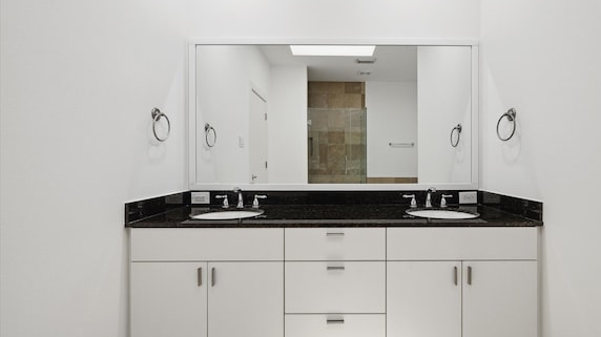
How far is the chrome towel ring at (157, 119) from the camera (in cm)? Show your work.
Opposite edges: (158, 108), (161, 142)
True size ≈ 20.1 cm
Size in the image = sqrt((161 - 158)^2 + (142 - 108)^2) = 34 px
Focal length ≈ 360 px
Distance from the camera = focal length * true size / size in the image = 360 * 20.1 / 34 = 212.8 cm
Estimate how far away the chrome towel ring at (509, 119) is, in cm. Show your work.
Opposite edges: (508, 109), (508, 141)
True size ≈ 19.0 cm
Size in the image = 141 - 109 = 32 px
Distance from the camera = focal length * true size / size in the image = 360 * 19.0 / 32 = 213.8 cm
